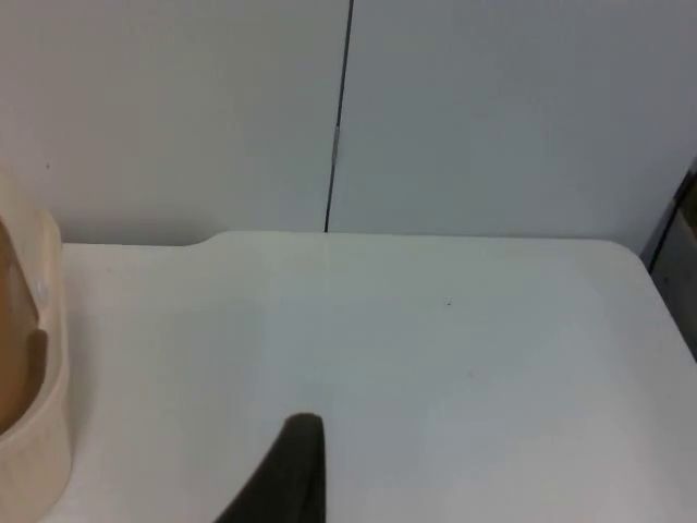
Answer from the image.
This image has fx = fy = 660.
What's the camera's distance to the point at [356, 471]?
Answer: I'd say 0.564 m.
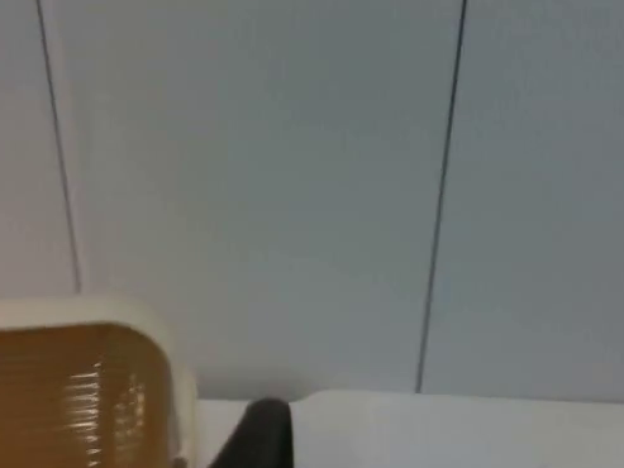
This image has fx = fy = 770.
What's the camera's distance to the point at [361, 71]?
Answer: I'd say 0.747 m.
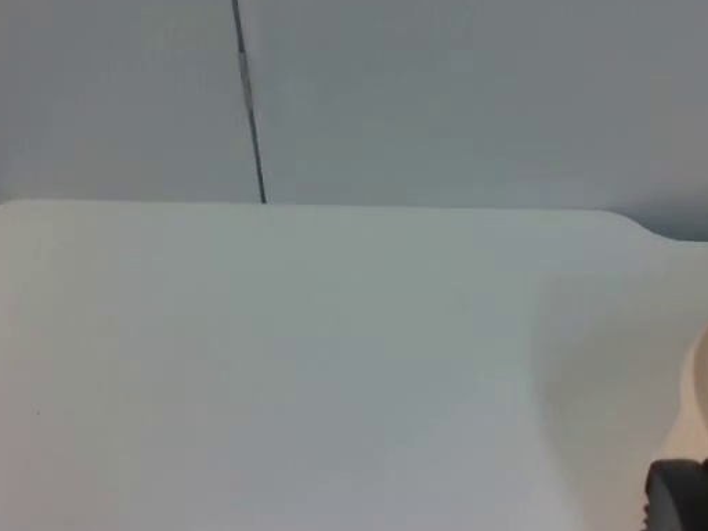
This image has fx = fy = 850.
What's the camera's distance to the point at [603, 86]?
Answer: I'd say 0.557 m.
